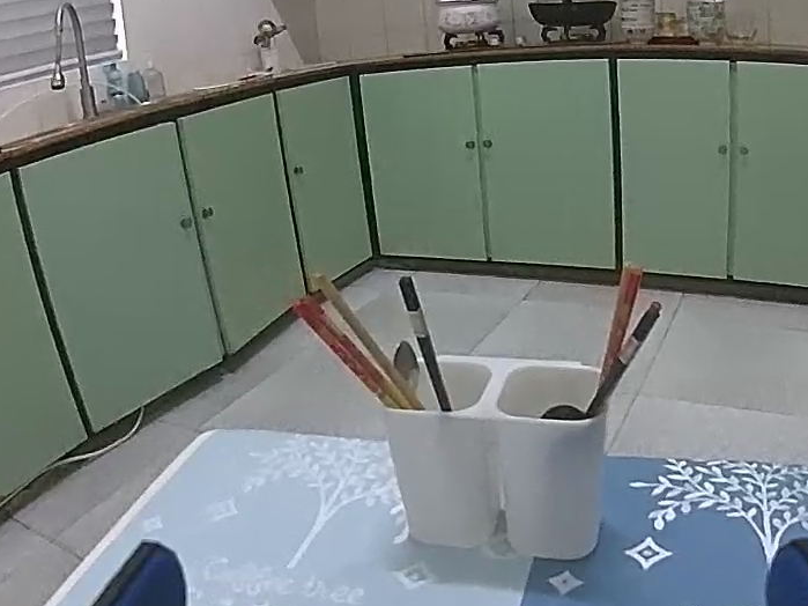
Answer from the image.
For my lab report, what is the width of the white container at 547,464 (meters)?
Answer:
Maybe 0.071 meters.
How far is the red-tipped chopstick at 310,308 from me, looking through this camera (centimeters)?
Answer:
The red-tipped chopstick at 310,308 sits about 41.5 centimeters away.
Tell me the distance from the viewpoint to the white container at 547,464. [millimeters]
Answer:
Approximately 454 millimeters.
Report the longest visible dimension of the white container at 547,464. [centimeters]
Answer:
Best guess, 13.8 centimeters.
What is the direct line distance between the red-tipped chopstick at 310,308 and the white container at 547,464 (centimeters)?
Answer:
17.9 centimeters
